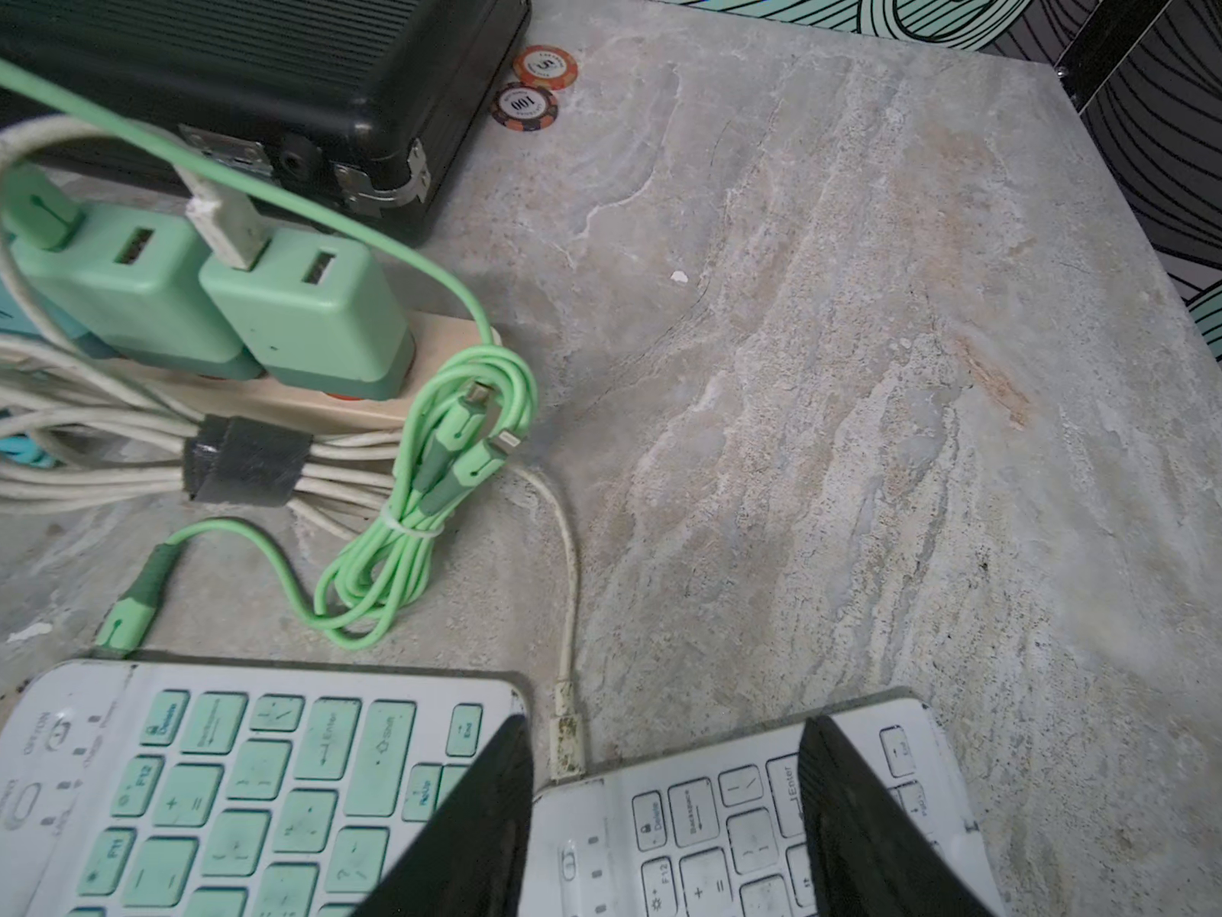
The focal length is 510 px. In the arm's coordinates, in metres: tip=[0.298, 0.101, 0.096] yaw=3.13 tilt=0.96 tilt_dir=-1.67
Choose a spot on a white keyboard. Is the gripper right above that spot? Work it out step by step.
White keyboard: pixel (674, 835)
Spot straight below the gripper: (626, 748)
Offset right in the picture ≈ 0.015 m
Offset up in the picture ≈ -0.023 m
Picture right, in the arm's axes = (cos(yaw), sin(yaw)) = (cos(3.13), sin(3.13)) = (-1.000, 0.012)
Picture up, in the arm's axes = (-sin(yaw), cos(yaw)) = (-0.012, -1.000)
Move = offset right * picture right + offset up * picture up = 0.015 * (-1.000, 0.012) + (-0.023) * (-0.012, -1.000) = (-0.015, 0.023) m
New position = tip + move = (0.298, 0.101) + (-0.015, 0.023) = (0.283, 0.124) m
Length of the move = sqrt((-0.015)^2 + 0.023^2) = 0.027 m
Lined up (within 0.02 m)? 0.027 >= 0.02, so no
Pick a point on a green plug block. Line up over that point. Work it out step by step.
Green plug block: pixel (313, 310)
Spot straight below the gripper: (626, 748)
Offset right in the picture ≈ -0.101 m
Offset up in the picture ≈ 0.104 m
Picture right, in the arm's axes = (cos(yaw), sin(yaw)) = (cos(3.13), sin(3.13)) = (-1.000, 0.012)
Picture up, in the arm's axes = (-sin(yaw), cos(yaw)) = (-0.012, -1.000)
Move = offset right * picture right + offset up * picture up = -0.101 * (-1.000, 0.012) + 0.104 * (-0.012, -1.000) = (0.100, -0.105) m
New position = tip + move = (0.298, 0.101) + (0.100, -0.105) = (0.398, -0.004) m
Length of the move = sqrt(0.100^2 + (-0.105)^2) = 0.145 m
Lined up before the move (within 0.02 m)? 0.145 >= 0.02, so no
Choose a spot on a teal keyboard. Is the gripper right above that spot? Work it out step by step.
Teal keyboard: pixel (185, 791)
Spot straight below the gripper: (626, 748)
Offset right in the picture ≈ -0.131 m
Offset up in the picture ≈ -0.012 m
Picture right, in the arm's axes = (cos(yaw), sin(yaw)) = (cos(3.13), sin(3.13)) = (-1.000, 0.012)
Picture up, in the arm's axes = (-sin(yaw), cos(yaw)) = (-0.012, -1.000)
Move = offset right * picture right + offset up * picture up = -0.131 * (-1.000, 0.012) + (-0.012) * (-0.012, -1.000) = (0.131, 0.010) m
New position = tip + move = (0.298, 0.101) + (0.131, 0.010) = (0.429, 0.111) m
Length of the move = sqrt(0.131^2 + 0.010^2) = 0.131 m
Lined up (within 0.02 m)? 0.131 >= 0.02, so no
